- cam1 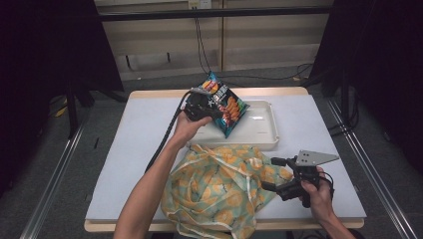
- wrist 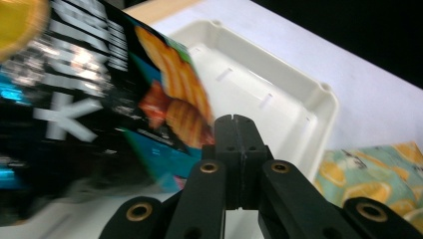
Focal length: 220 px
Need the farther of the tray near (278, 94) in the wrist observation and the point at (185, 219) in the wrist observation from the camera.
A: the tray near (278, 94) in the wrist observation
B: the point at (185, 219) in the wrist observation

A

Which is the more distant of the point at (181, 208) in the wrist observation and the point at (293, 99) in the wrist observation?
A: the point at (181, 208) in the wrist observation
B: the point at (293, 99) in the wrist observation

B

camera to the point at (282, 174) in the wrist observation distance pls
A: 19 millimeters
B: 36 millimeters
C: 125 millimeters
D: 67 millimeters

D

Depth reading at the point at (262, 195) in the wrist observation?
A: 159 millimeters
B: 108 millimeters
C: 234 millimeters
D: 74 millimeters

D

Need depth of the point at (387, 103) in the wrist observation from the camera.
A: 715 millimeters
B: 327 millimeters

B

